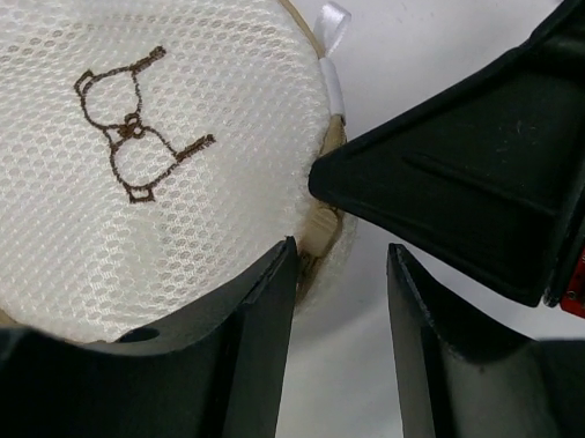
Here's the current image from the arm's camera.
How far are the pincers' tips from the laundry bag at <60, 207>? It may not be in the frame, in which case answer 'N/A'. 0.101 m.
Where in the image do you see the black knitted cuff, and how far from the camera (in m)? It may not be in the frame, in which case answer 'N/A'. N/A
